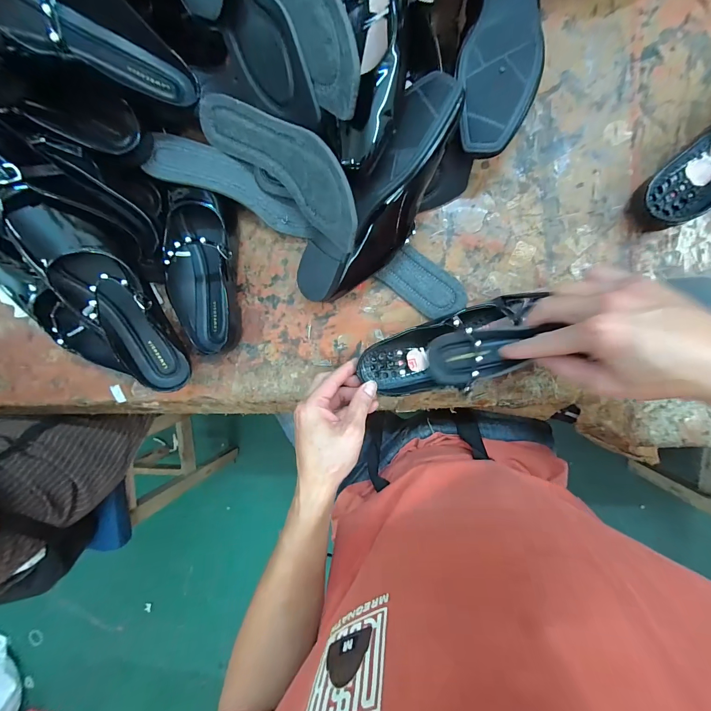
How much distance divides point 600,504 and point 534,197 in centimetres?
119.9

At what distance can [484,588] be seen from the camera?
0.218 meters

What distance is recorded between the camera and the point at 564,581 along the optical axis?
0.683 feet

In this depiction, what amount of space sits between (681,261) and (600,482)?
3.480ft

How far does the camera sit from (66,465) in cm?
55.3

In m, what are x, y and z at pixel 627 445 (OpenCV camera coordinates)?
(0.299, 0.099, 0.358)

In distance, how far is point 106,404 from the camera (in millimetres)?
467

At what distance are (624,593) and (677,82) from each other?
462 mm

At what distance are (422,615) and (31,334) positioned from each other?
603 millimetres

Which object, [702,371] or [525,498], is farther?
[525,498]

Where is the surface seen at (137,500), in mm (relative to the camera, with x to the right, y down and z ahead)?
(-522, 347, 779)

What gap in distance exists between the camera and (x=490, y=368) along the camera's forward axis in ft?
1.075

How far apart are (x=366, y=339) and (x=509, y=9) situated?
0.352 metres

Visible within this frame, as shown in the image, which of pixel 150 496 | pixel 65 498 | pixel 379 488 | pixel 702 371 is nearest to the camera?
pixel 702 371

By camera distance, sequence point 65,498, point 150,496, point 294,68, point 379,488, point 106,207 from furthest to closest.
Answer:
point 150,496 → point 65,498 → point 379,488 → point 106,207 → point 294,68

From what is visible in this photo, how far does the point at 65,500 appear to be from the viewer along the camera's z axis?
563 mm

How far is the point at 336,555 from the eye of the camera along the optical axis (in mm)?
379

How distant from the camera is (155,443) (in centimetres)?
120.1

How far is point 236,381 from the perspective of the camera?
42.8cm

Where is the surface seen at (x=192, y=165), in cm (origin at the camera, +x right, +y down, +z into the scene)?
(-18.6, -21.7, 37.1)

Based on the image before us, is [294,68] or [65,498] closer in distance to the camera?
[294,68]

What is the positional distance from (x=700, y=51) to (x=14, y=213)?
2.220 ft

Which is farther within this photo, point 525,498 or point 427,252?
point 427,252
